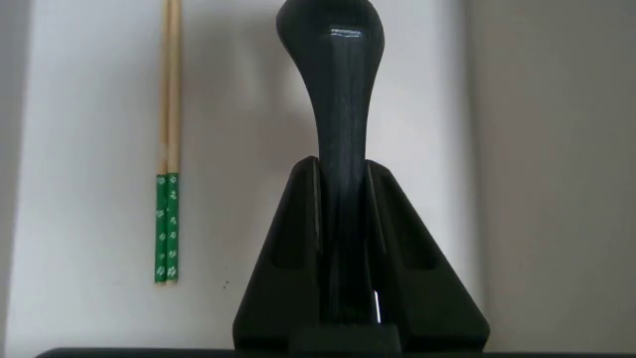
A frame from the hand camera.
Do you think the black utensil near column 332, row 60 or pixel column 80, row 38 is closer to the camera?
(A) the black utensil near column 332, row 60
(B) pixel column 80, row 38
A
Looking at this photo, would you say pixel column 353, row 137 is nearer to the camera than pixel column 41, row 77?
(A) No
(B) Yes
B
